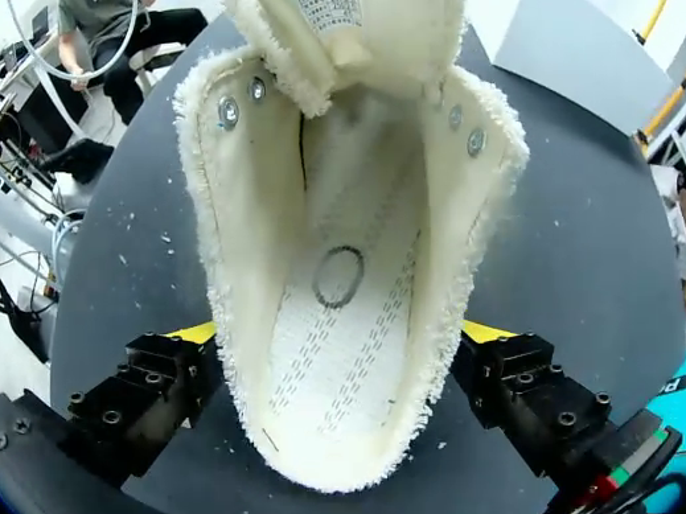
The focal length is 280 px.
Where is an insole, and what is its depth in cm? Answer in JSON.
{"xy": [343, 320], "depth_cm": 12.3}
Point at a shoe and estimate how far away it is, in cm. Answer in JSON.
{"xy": [354, 164], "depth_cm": 16.4}
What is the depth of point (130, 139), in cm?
18.2
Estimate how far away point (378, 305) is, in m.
0.127
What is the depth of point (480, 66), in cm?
24.9
